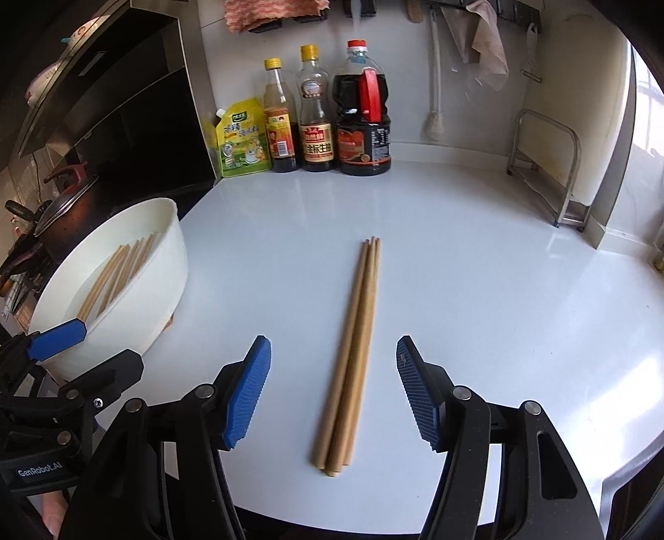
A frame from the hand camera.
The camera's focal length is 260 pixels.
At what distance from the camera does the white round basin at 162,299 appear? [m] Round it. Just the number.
0.21

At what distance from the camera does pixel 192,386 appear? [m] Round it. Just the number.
0.19

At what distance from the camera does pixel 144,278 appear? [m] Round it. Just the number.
0.18

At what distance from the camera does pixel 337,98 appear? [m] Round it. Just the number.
0.36

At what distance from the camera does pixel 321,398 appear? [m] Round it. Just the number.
0.18

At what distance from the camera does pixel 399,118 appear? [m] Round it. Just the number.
0.43

